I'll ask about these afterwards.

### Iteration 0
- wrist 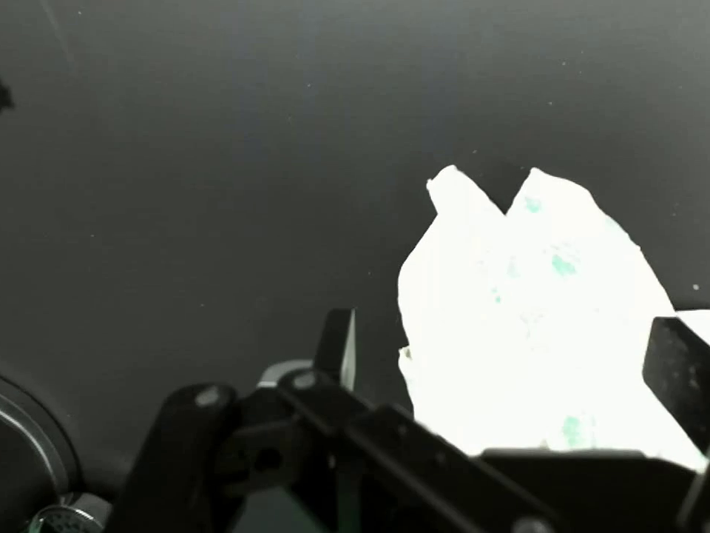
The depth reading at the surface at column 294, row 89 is 0.29 m.

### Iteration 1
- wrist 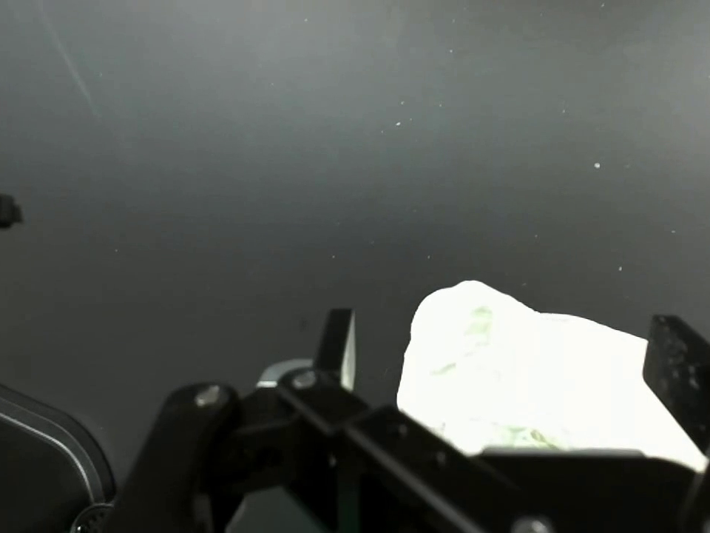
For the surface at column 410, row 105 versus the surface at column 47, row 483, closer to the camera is the surface at column 410, row 105.
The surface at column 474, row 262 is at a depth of 0.33 m.
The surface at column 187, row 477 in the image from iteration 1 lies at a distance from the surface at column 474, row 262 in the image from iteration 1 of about 0.26 m.
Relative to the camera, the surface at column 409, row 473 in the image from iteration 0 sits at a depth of 0.08 m.
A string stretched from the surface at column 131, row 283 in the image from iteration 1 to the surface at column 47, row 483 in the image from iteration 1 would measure 0.17 m.
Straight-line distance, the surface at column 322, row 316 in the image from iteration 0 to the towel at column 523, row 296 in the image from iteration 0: 0.12 m.
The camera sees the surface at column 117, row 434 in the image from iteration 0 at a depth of 0.40 m.
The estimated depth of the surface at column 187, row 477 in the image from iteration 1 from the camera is 0.09 m.
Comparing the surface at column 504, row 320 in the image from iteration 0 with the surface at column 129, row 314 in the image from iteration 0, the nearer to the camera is the surface at column 504, row 320 in the image from iteration 0.
